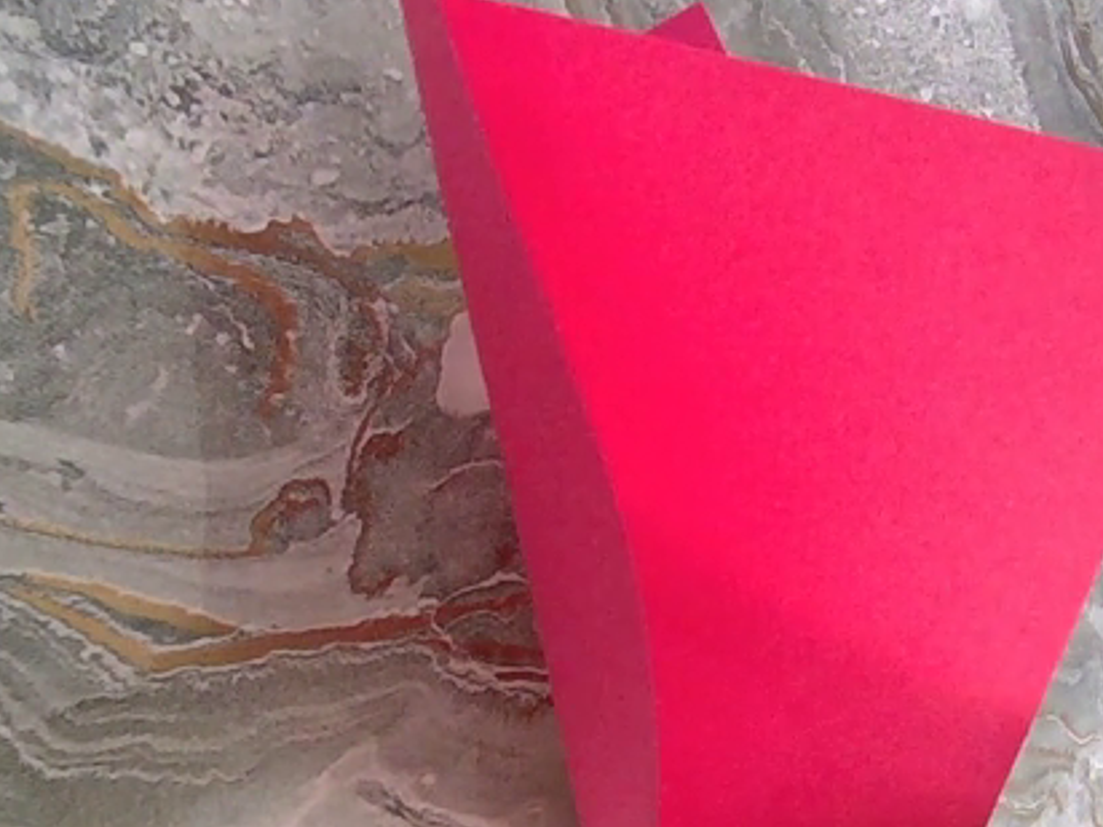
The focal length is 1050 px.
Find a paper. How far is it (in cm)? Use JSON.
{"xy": [836, 351], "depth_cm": 10.4}
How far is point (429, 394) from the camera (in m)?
0.122
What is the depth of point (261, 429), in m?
0.109
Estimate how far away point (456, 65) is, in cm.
9.2
